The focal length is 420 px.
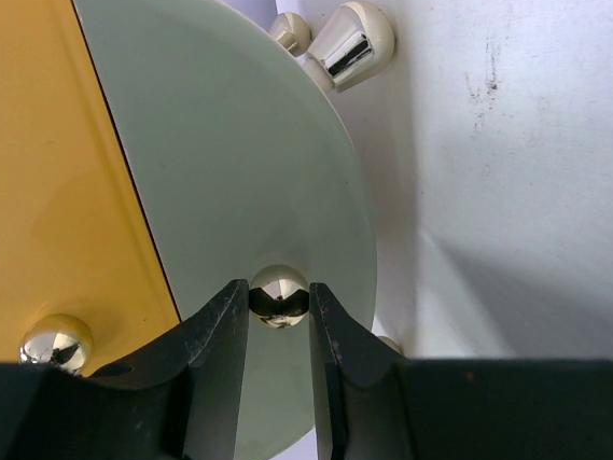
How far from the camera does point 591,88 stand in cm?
7.6

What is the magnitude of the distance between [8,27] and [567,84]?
0.127 metres

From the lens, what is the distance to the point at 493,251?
0.116 metres

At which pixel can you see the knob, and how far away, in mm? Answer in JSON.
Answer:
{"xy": [278, 295], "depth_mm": 147}

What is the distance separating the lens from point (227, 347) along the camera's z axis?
0.099 m

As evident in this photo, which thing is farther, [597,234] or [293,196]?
[293,196]

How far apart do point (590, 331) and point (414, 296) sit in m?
0.097

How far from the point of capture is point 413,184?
6.32 inches

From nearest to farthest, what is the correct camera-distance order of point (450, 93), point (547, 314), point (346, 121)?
1. point (547, 314)
2. point (450, 93)
3. point (346, 121)

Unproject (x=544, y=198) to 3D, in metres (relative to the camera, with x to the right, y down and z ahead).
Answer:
(0.052, -0.007, 0.093)

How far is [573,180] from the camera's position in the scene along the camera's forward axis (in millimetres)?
84

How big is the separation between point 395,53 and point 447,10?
0.038m

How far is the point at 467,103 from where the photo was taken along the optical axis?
0.375 ft

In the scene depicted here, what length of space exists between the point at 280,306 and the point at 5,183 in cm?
9.1

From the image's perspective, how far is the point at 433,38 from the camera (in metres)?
0.124

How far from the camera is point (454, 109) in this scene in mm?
122

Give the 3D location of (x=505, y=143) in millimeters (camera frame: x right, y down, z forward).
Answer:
(48, -21, 102)

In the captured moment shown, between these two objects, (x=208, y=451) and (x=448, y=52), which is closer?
(x=208, y=451)
